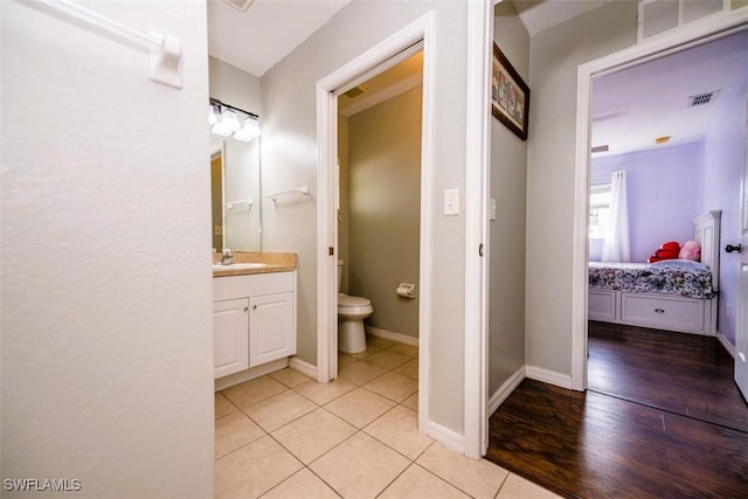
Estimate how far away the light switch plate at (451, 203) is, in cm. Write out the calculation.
Edge pixels: (452, 188), (451, 215)
Physical span: about 12.3 cm
Span in pixels = sqrt((452 - 451)^2 + (215 - 188)^2) = 27 px
Focal length: about 280 px
Depth = focal length * physical span / span in pixels = 280 * 12.3 / 27 = 127.6 cm
